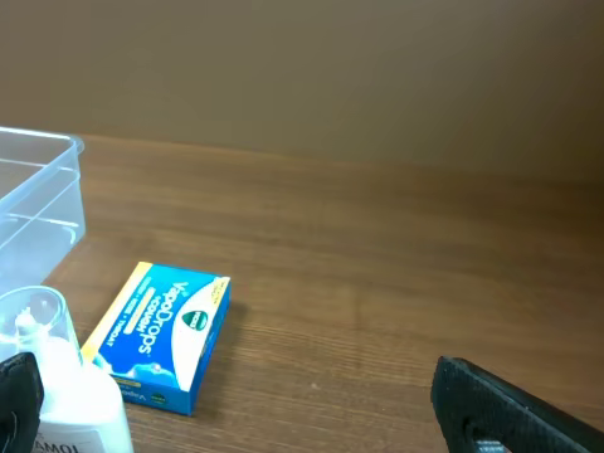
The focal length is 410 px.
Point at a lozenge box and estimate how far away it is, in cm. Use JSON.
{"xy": [149, 344], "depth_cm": 27.7}
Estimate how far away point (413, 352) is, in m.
0.322
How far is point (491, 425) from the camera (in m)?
0.075
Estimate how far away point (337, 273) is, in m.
0.396
